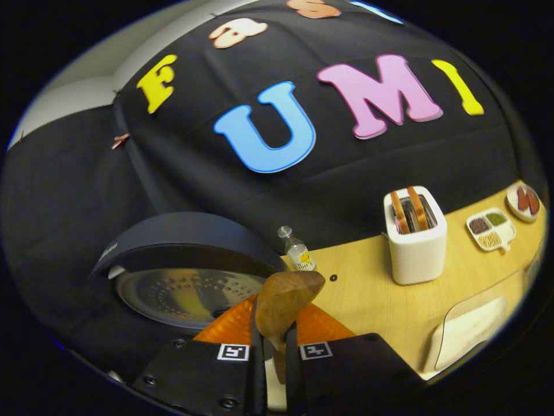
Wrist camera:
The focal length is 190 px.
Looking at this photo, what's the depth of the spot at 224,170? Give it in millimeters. Roughly 692 mm from the viewpoint.
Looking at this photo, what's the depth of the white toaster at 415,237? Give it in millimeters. Roughly 266 mm from the viewpoint.
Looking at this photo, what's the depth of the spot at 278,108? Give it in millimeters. Roughly 541 mm from the viewpoint.
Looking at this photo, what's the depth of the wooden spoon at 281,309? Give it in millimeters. Roughly 86 mm from the viewpoint.
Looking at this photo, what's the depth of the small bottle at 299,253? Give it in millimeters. Roughly 509 mm from the viewpoint.
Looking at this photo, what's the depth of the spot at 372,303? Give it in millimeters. Roughly 356 mm from the viewpoint.
